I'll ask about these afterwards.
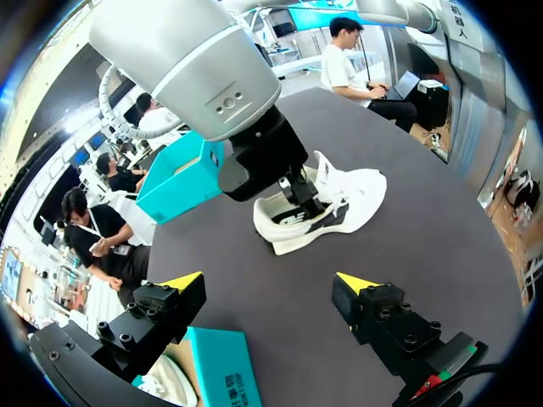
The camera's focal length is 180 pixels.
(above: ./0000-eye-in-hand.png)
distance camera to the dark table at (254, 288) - 336 mm
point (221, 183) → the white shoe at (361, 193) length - 245 mm
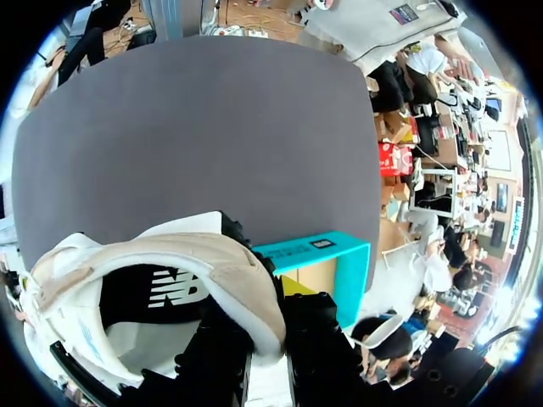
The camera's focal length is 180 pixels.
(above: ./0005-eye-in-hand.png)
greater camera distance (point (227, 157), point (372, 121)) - point (372, 121)
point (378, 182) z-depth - 584 mm
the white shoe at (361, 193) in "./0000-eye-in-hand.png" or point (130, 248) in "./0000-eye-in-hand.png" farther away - point (130, 248) in "./0000-eye-in-hand.png"
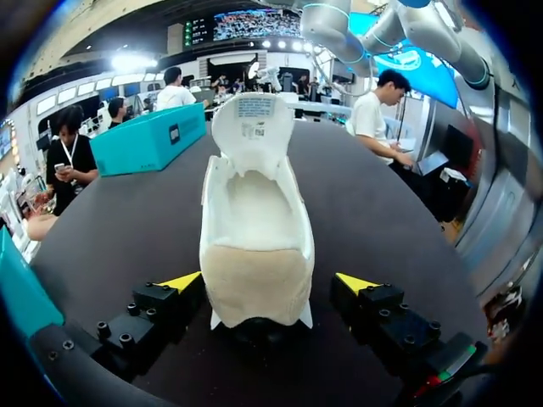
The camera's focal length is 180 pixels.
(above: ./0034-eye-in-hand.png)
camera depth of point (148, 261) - 193 mm
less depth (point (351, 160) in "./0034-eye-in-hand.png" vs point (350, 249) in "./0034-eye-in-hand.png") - point (350, 249) in "./0034-eye-in-hand.png"
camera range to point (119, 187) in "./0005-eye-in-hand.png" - 327 mm
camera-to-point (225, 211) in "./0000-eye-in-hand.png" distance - 501 mm
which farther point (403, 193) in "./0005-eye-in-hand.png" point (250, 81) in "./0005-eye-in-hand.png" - point (403, 193) in "./0005-eye-in-hand.png"
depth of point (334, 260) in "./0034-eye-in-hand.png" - 207 mm
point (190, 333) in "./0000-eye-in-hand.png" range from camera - 175 mm
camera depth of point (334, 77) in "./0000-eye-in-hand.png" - 917 mm
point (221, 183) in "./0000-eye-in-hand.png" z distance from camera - 224 mm
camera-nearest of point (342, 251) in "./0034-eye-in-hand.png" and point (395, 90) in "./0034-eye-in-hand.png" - point (342, 251) in "./0034-eye-in-hand.png"
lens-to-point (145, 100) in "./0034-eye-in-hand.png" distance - 2704 mm
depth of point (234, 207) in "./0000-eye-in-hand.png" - 500 mm
